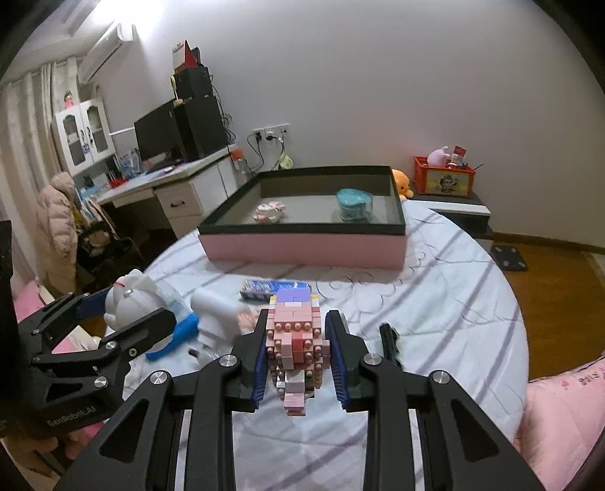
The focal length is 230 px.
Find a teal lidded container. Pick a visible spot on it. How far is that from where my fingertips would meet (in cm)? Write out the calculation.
Where the fingertips would meet: at (300, 323), depth ≈ 12.9 cm
Teal lidded container: at (354, 204), depth ≈ 33.8 cm
Forward = object depth - fingertip depth = 33.8 - 12.9 = 20.9 cm
Right of the fingertips ≈ 8.3 cm
Down from the fingertips ≈ -11.8 cm
Distance = √(forward² + right² + down²) = √(20.9² + 8.3² + (-11.8)²) = 25.4 cm
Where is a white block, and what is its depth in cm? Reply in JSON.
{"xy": [217, 315], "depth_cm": 20.2}
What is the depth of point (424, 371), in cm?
15.8
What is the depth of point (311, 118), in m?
1.195
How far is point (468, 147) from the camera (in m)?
0.996
